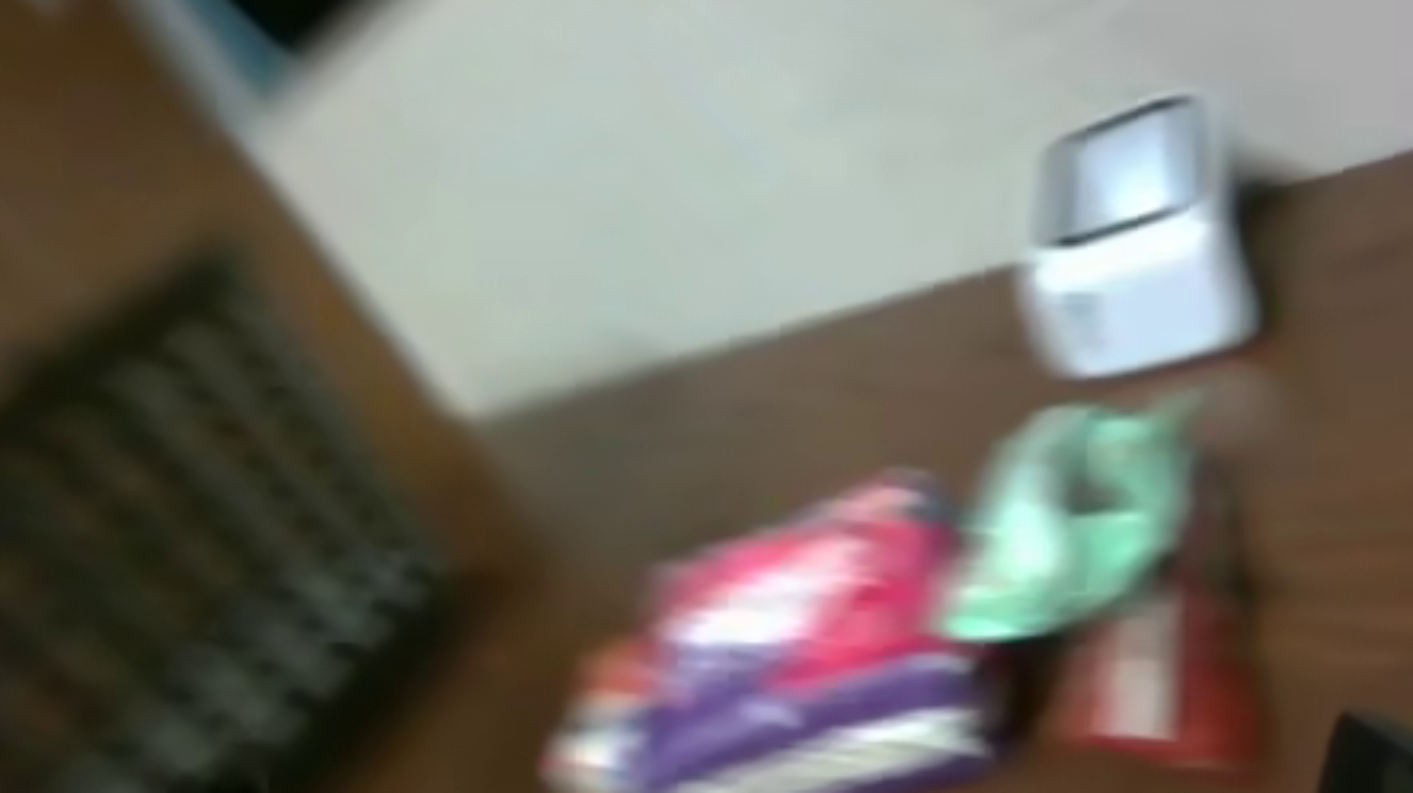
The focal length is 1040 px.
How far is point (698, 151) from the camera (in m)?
0.750
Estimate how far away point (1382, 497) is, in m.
0.347
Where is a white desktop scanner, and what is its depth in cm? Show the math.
Location: (1139, 295)
Edges: (1027, 257), (1232, 218)
Span in pixels = sqrt((1232 - 1027)**2 + (257 - 218)**2) = 209 px
Real span ~ 9.0 cm
Distance = focal length * real span / span in pixels = 1040 * 9.0 / 209 = 44.8 cm
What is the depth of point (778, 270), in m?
0.783
